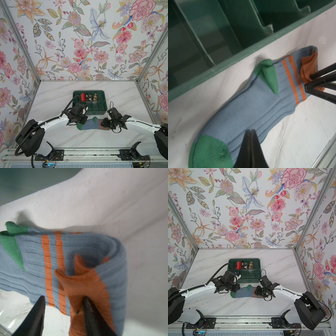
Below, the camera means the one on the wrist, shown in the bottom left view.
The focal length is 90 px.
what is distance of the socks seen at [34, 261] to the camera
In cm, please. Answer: 10.3 cm.
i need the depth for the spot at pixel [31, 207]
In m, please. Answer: 0.091 m.
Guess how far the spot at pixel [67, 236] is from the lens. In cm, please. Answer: 8.6 cm.
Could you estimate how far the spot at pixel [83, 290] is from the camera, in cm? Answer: 7.9 cm.
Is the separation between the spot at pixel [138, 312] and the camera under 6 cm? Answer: No.
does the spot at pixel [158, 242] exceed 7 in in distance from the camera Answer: No.
